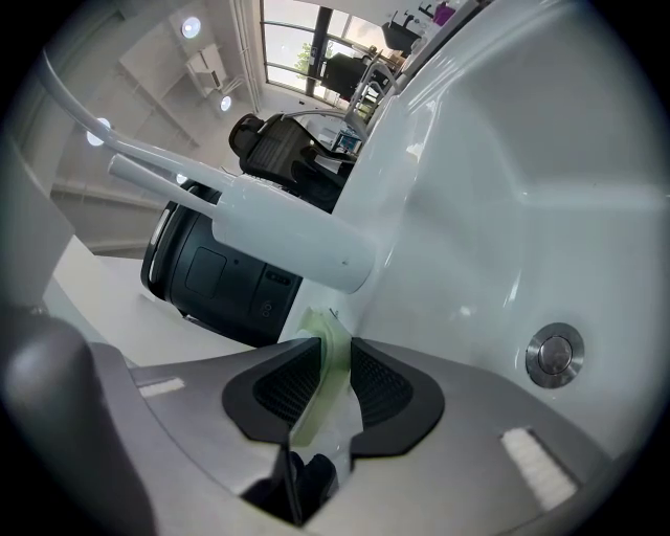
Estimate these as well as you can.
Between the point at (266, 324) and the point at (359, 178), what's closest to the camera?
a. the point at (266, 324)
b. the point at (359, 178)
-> b
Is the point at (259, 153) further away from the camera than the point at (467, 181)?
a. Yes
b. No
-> a
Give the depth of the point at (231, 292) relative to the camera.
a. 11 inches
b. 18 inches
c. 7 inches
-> b
